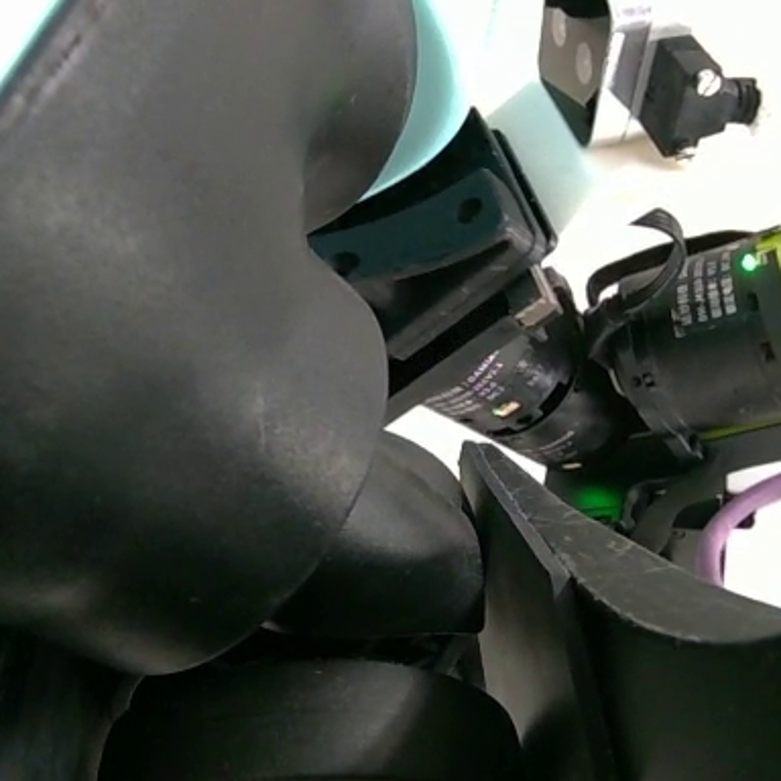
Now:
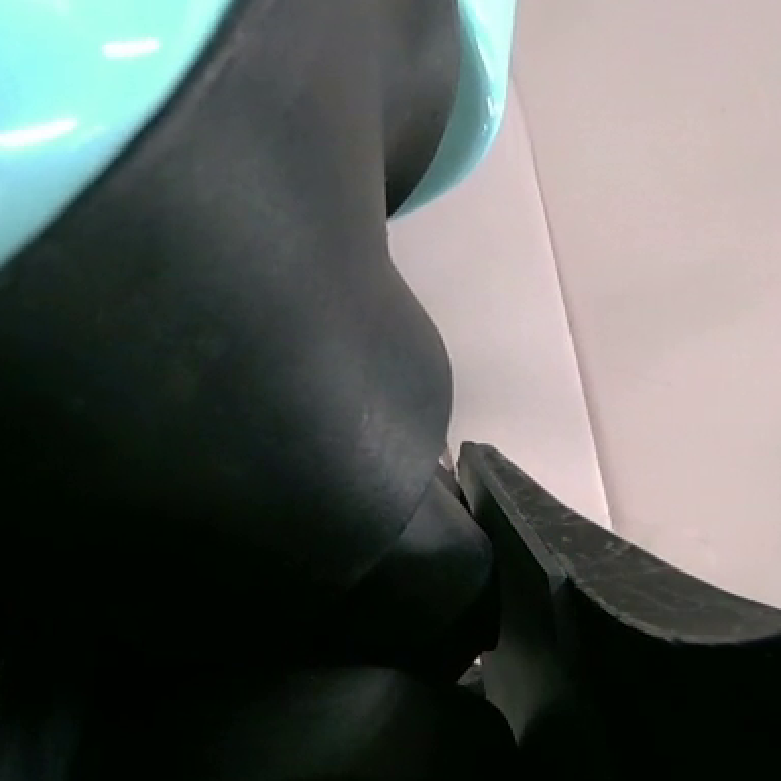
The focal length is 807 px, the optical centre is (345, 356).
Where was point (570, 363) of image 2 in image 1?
hidden
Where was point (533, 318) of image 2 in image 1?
hidden
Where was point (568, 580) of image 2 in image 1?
on the gripper
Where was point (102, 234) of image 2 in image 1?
moved
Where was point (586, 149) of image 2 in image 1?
hidden
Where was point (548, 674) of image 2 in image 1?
on the gripper
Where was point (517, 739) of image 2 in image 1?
on the gripper
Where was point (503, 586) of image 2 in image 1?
on the gripper
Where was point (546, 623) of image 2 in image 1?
on the gripper
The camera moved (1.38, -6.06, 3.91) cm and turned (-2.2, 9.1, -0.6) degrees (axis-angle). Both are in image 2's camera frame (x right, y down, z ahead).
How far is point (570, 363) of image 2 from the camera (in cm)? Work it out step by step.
Same point in image 1: hidden, so can't triangulate
Estimated depth ≈ 65.3 cm
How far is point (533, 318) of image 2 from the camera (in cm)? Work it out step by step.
Same point in image 1: hidden, so can't triangulate
Estimated depth ≈ 65.0 cm
